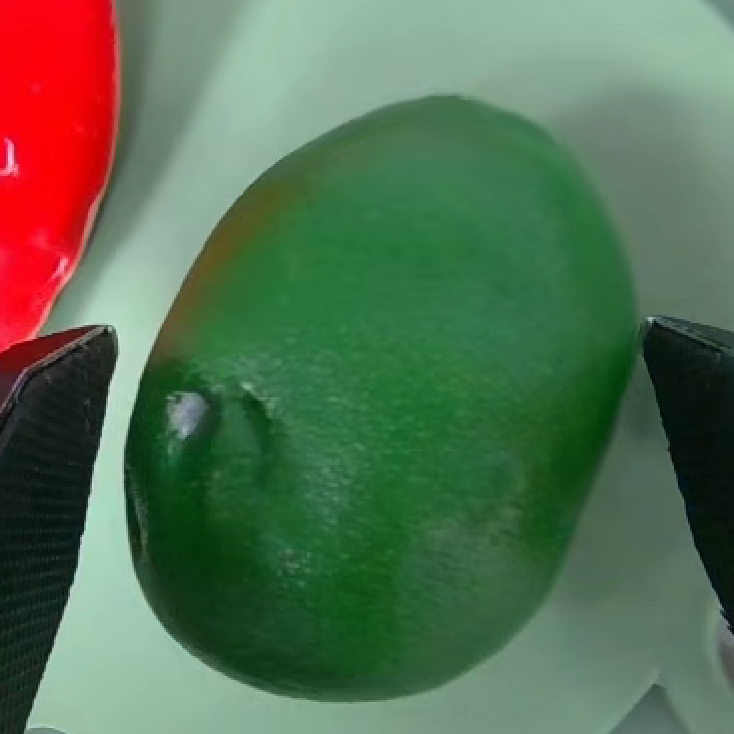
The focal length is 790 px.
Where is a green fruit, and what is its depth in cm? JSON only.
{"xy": [387, 413], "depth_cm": 7.9}
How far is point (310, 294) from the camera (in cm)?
8.1
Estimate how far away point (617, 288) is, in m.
0.09
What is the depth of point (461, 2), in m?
0.13
